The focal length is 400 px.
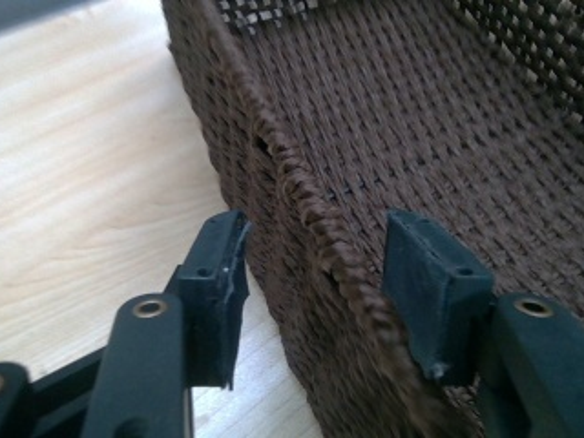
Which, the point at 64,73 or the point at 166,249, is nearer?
the point at 166,249

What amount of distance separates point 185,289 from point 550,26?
1.066 ft

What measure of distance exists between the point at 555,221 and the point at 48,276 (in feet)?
0.97

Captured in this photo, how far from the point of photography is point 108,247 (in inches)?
8.97

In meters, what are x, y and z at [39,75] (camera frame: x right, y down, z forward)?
(-0.201, -0.114, 0.303)

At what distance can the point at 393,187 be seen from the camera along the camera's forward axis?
247 mm

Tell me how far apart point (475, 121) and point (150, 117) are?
23.0 cm

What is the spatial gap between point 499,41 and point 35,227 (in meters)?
0.36

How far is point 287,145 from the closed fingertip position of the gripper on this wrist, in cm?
3.0

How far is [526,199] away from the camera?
247mm

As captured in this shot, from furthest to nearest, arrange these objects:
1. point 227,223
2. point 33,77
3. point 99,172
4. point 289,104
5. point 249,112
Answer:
point 33,77, point 289,104, point 99,172, point 249,112, point 227,223

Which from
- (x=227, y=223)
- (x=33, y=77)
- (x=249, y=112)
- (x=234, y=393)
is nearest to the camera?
(x=227, y=223)

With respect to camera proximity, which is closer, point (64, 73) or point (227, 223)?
point (227, 223)

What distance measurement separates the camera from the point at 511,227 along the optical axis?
9.31 inches

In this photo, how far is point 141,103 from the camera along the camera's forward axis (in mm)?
292

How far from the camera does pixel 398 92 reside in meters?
0.29

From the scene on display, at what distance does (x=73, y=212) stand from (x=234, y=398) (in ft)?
0.49

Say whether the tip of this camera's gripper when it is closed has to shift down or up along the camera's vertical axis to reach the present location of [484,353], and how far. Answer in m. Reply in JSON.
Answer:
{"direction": "down", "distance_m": 0.017}

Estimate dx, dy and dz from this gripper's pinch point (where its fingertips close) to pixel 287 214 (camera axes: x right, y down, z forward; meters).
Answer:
(-0.006, -0.009, 0.010)

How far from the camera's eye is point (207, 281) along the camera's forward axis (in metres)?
0.07

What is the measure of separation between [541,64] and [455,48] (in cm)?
6.2

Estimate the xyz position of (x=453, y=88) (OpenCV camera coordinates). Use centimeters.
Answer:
(11.9, -9.6, 29.6)

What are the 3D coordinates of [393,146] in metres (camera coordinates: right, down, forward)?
(0.066, -0.047, 0.264)

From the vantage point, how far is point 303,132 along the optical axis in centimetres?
26.6

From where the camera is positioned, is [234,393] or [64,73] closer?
[234,393]

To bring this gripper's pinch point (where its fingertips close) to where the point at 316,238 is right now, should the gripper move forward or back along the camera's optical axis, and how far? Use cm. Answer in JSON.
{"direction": "back", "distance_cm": 1.8}

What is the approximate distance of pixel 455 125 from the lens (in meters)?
0.28
